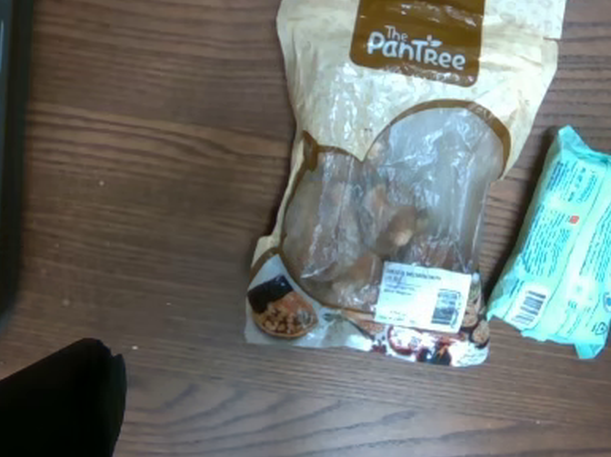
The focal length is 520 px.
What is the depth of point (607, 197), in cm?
29.1
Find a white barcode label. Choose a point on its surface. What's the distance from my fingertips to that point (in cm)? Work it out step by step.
Where the fingertips would meet: at (360, 371), depth ≈ 9.5 cm
White barcode label: at (424, 292), depth ≈ 28.4 cm
Ahead = object depth − fingertip depth = 28.4 − 9.5 = 18.9 cm
Right of the fingertips ≈ 3.4 cm
Down from the fingertips ≈ 2.4 cm
Total distance = √(ahead² + right² + down²) = √(18.9² + 3.4² + 2.4²) = 19.4 cm
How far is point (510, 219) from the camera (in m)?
0.32
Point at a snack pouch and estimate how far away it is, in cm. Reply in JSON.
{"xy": [421, 54], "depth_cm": 27.6}
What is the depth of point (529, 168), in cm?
31.5
